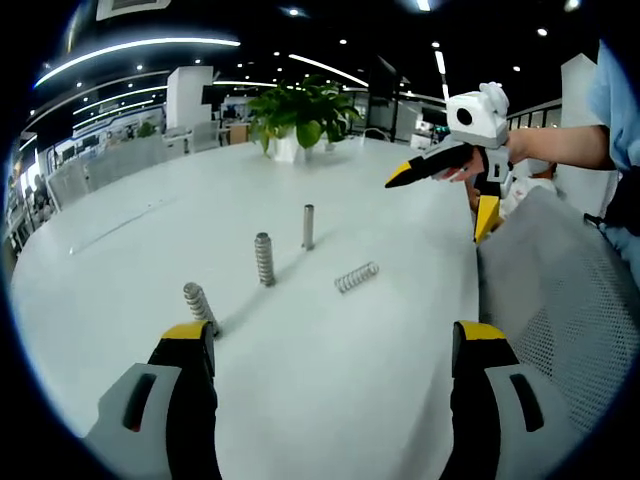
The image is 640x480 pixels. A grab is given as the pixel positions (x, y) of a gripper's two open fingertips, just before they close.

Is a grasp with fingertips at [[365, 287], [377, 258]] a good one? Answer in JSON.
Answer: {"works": false, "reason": "slips"}

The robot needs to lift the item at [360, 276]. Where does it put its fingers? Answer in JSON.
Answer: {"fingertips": [[348, 264], [381, 287]]}

